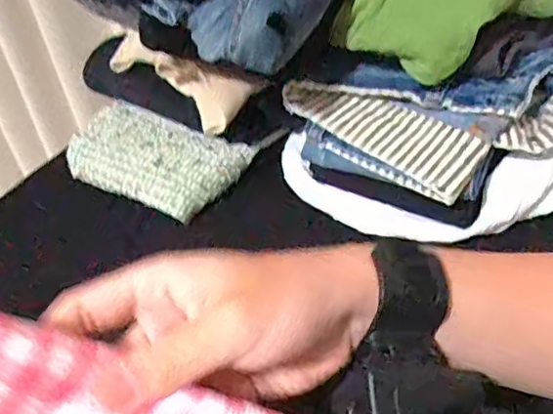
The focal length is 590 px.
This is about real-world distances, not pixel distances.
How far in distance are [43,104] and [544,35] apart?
812mm

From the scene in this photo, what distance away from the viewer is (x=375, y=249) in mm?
286

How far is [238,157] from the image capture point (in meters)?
0.585

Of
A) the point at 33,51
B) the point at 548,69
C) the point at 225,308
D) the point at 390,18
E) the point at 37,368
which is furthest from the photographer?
the point at 33,51

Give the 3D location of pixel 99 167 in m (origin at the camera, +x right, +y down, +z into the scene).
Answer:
(-0.177, -0.039, 0.587)

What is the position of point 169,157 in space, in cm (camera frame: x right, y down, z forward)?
(-10.4, -4.8, 57.4)

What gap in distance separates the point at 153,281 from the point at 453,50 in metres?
0.333

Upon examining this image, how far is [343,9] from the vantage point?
487 millimetres

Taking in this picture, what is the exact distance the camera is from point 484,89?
1.607ft

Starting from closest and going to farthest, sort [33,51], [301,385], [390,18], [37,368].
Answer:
[37,368]
[301,385]
[390,18]
[33,51]

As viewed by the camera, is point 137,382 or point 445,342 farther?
point 445,342

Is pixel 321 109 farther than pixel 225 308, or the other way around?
pixel 321 109

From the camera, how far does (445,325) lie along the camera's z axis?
29.1cm

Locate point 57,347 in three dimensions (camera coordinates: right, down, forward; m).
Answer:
(-0.082, 0.052, 0.220)

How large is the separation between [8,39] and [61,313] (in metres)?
0.848

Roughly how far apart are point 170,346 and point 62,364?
4.0 centimetres

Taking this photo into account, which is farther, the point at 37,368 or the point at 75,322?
the point at 75,322

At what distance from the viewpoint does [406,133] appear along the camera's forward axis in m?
0.495

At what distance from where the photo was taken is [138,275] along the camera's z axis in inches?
10.02

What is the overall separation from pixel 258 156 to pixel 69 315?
36.1 cm

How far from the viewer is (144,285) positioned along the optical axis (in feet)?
0.833

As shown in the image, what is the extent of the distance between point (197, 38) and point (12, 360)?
11.83 inches

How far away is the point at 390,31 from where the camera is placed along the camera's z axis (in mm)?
470
